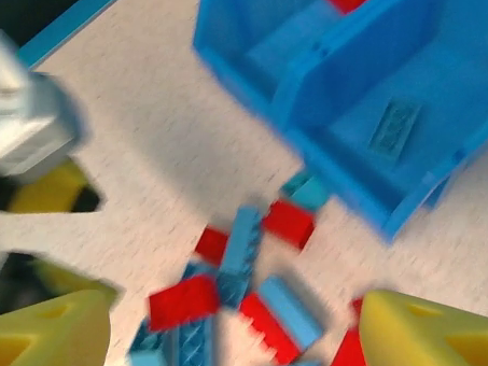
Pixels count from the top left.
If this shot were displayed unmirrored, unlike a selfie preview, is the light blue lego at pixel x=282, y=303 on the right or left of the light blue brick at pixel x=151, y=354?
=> right
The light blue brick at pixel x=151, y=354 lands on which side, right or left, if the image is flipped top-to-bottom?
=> left
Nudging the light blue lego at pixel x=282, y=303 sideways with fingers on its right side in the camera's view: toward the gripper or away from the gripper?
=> toward the gripper
